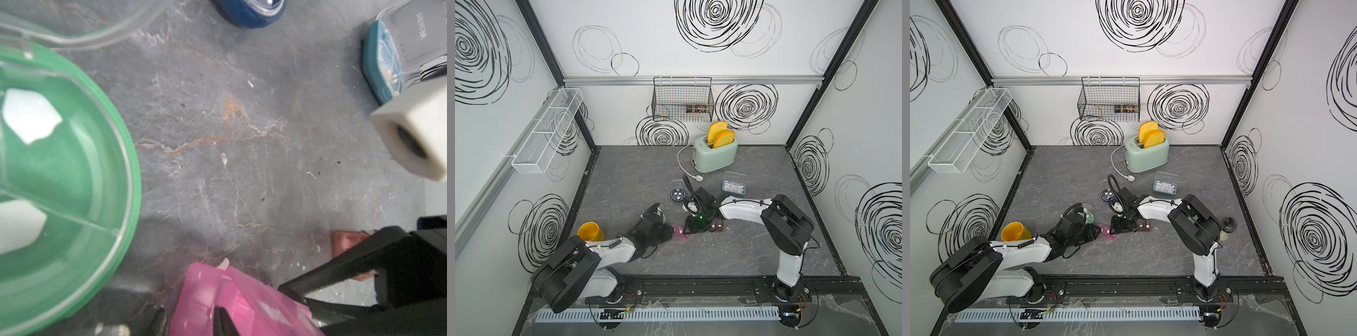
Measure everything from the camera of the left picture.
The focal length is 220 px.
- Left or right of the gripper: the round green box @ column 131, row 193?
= left
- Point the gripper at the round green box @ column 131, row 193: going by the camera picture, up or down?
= up
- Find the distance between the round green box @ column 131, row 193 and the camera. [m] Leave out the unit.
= 0.074
